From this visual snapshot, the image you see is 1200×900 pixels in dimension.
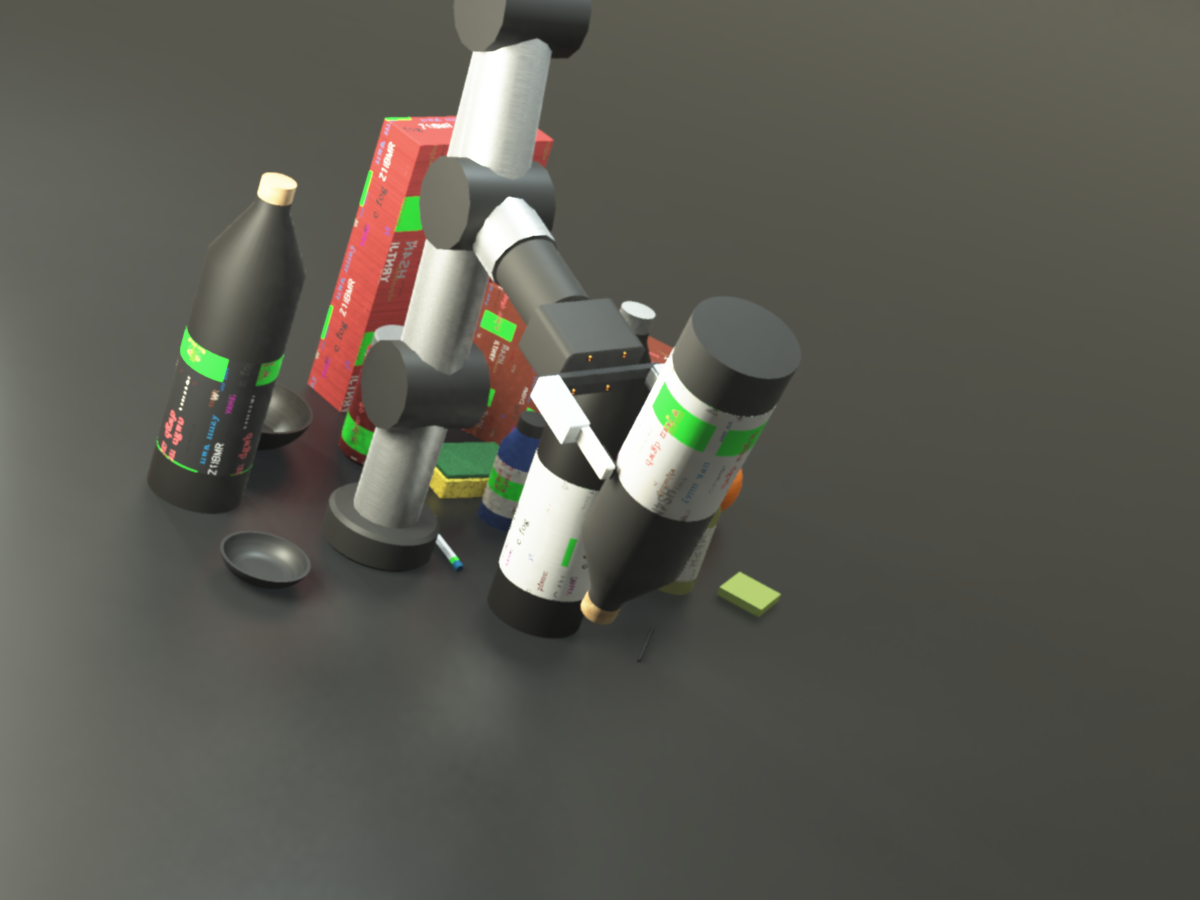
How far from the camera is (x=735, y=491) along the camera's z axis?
2.703 m

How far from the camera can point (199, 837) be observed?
2022mm

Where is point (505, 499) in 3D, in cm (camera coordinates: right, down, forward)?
(-8.9, 4.6, 256.1)

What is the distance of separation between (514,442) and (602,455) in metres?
0.448

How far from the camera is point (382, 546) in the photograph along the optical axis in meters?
2.426

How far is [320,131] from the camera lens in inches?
130.52

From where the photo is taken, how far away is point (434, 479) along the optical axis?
259.8cm

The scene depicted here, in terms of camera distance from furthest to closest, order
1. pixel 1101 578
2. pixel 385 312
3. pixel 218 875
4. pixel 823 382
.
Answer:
pixel 823 382 → pixel 1101 578 → pixel 385 312 → pixel 218 875

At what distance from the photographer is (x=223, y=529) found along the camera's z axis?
7.943 ft

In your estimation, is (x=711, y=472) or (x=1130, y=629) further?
(x=1130, y=629)

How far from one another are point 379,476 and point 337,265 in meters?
0.614

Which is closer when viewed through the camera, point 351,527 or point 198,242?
point 351,527

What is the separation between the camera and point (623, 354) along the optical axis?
218.2 cm

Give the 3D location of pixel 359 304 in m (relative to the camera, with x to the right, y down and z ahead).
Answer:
(-0.233, -0.141, 2.646)

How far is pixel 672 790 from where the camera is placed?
2.274m

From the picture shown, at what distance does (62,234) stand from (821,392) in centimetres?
86.2

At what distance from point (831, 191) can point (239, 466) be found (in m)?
1.460

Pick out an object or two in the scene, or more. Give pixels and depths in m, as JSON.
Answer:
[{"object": "tile", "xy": [748, 594], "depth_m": 2.596}]
